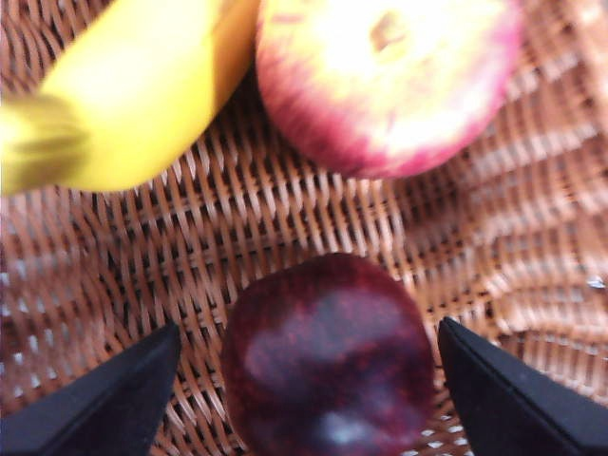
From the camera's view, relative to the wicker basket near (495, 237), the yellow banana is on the left.
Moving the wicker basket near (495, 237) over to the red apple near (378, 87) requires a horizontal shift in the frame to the left.
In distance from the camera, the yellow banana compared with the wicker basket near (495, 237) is closer.
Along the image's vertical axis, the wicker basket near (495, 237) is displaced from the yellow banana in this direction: down.
